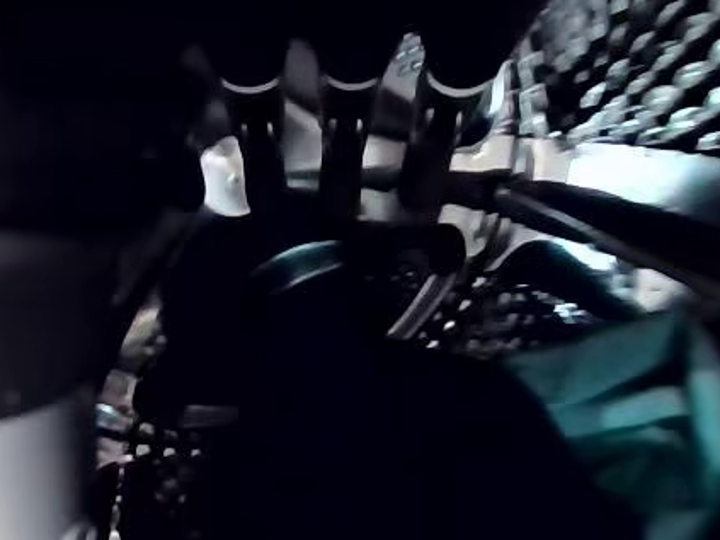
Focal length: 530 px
<question>The point at column 19, row 476 or the point at column 325, row 132, which one's closer? Answer in a sentence.</question>
<answer>The point at column 19, row 476 is closest.</answer>
<question>Which is the more faraway one, the point at column 29, row 522 or the point at column 9, row 203? Answer in a sentence.</question>
<answer>The point at column 29, row 522 is more distant.</answer>
<question>What is the depth value of the point at column 58, row 534? Tell me briefly.</question>
<answer>9.5cm, roughly.</answer>
<question>Report the depth value at the point at column 46, row 309. Tell me briefly.</question>
<answer>About 7.0cm from the camera.</answer>
